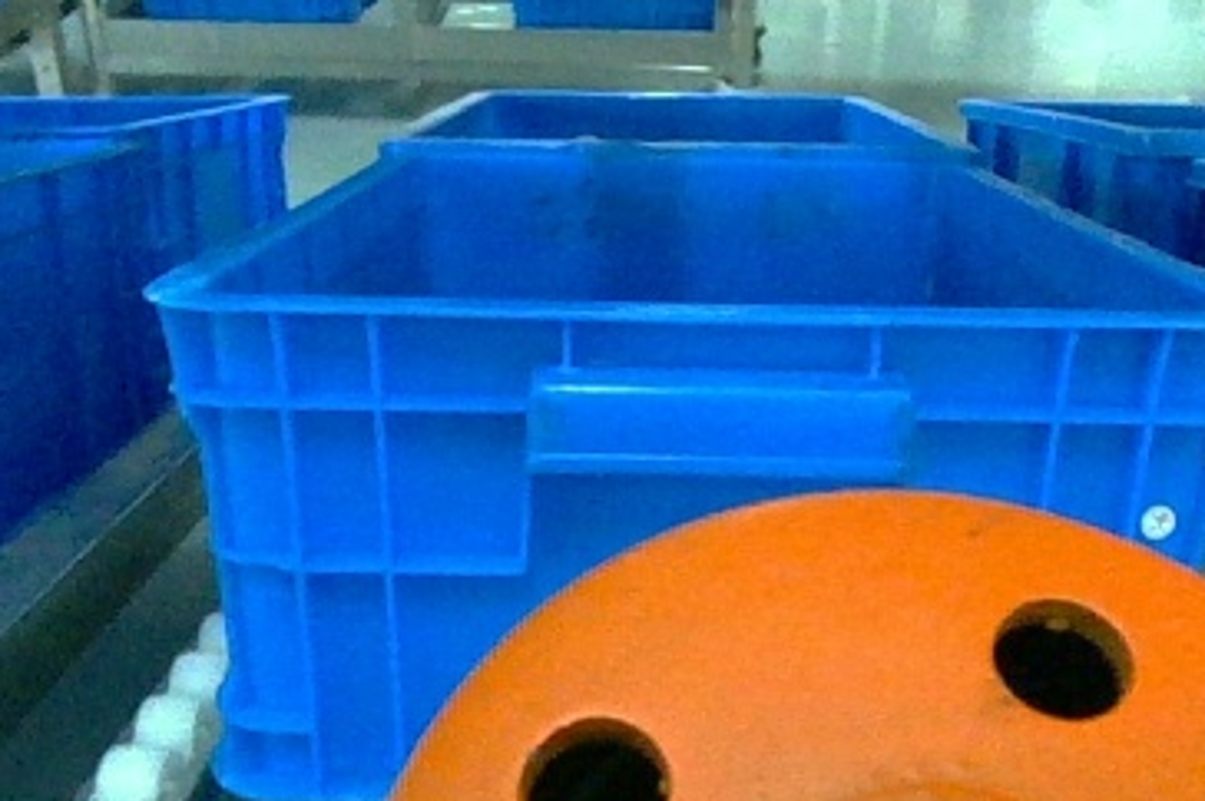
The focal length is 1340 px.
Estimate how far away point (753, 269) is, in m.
0.77
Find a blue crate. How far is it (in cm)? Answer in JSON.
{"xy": [445, 395], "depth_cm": 36.5}
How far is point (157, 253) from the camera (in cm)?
86.8
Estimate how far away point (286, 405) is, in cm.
36.5
